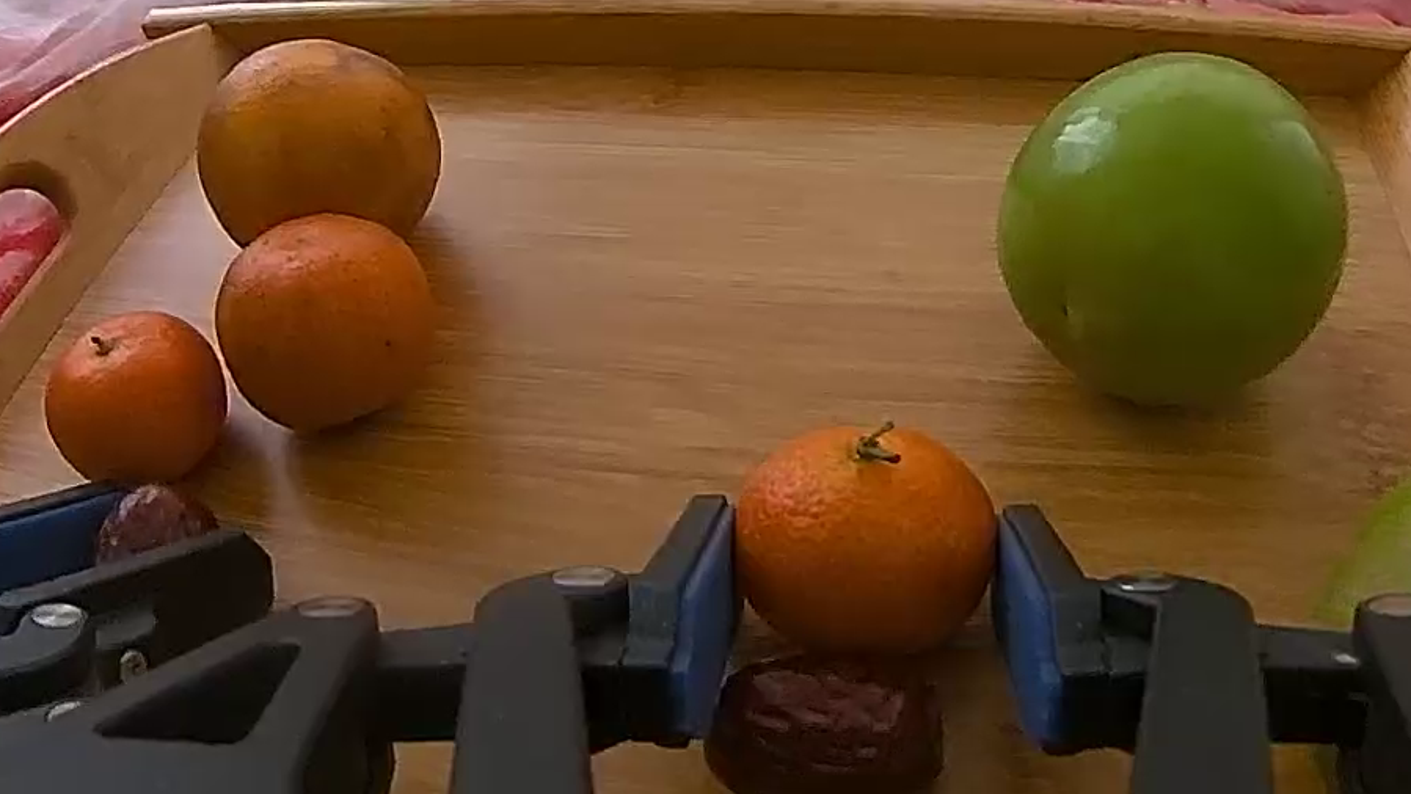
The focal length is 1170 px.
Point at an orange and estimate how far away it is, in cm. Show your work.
Pixel: (859, 532)
Endpoints: (864, 430), (864, 655)
Apparent size = 655 - 430 = 225 px
Physical size ~ 2.6 cm
Distance from the camera = focal length * physical size / apparent size = 1170 * 2.6 / 225 = 13.5 cm
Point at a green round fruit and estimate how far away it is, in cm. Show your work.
Pixel: (1173, 207)
Endpoints: (1051, 351), (1299, 104)
Apparent size = sqrt((1299 - 1051)**2 + (351 - 104)**2) = 350 px
Physical size ~ 5.6 cm
Distance from the camera = focal length * physical size / apparent size = 1170 * 5.6 / 350 = 18.7 cm
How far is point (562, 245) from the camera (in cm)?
23.6
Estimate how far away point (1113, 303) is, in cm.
17.6
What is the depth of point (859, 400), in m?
0.201
